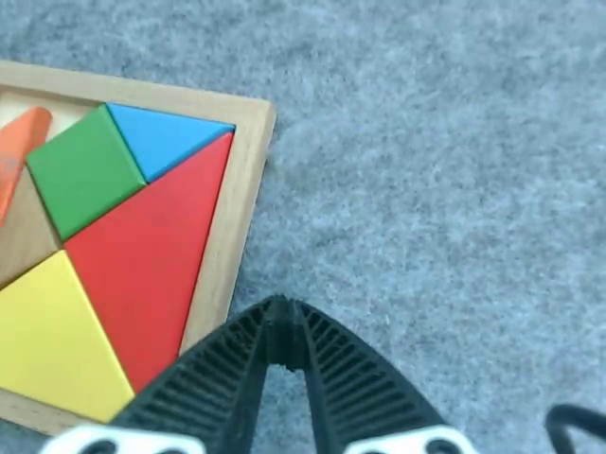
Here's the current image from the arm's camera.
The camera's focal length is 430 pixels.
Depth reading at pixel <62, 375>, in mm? 134 mm
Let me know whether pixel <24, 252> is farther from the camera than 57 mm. Yes
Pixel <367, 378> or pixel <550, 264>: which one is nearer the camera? Pixel <367, 378>
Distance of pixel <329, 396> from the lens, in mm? 87 mm
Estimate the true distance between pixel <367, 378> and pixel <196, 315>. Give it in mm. 63 mm
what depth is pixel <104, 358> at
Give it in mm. 133 mm
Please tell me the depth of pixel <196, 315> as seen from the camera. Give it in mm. 133 mm
